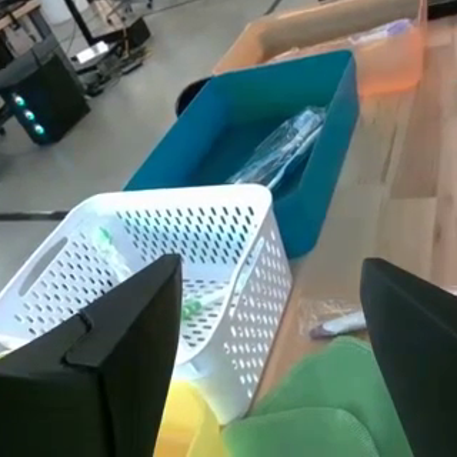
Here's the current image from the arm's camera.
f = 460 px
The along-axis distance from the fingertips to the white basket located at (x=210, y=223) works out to 25 cm.
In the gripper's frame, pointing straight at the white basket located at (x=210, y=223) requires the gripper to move down.
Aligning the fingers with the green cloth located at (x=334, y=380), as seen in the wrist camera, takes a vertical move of 14 cm down.
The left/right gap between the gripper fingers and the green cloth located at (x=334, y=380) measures 5 cm right.
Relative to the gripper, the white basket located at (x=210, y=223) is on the left.
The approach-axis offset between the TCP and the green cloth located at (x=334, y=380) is 13 cm.
